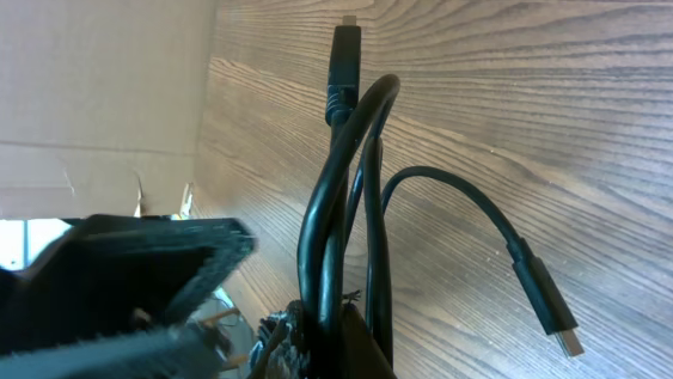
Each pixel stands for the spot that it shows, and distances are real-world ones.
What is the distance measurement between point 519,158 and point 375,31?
22.3cm

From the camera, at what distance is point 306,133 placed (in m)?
0.545

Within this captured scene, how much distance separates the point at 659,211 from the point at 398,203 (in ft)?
0.724

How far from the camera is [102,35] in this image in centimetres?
67.8

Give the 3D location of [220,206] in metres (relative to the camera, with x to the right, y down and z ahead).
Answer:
(-0.231, 0.033, 0.771)

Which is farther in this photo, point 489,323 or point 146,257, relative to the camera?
point 489,323

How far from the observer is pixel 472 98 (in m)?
0.350

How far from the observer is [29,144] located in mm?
671

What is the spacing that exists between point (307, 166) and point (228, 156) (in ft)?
0.846

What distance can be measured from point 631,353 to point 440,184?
0.190 metres

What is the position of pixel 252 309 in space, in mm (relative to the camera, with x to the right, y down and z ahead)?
(-145, 207, 675)

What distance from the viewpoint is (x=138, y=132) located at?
0.775m

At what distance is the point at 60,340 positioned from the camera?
0.148m

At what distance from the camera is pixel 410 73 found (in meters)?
0.403

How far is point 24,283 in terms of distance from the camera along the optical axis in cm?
14.2

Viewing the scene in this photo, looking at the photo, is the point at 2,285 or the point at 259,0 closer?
the point at 2,285

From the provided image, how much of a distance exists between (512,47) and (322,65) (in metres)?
0.261

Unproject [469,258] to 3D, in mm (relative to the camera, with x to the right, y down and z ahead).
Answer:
(121, 63, 357)

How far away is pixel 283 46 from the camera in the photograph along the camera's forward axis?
23.20 inches

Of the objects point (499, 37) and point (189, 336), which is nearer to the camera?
point (189, 336)

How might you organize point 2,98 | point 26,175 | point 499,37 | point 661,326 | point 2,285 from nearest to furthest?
point 2,285 → point 661,326 → point 499,37 → point 2,98 → point 26,175

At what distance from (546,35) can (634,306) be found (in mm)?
207

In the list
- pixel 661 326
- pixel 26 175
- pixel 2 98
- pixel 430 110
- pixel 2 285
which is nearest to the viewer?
pixel 2 285
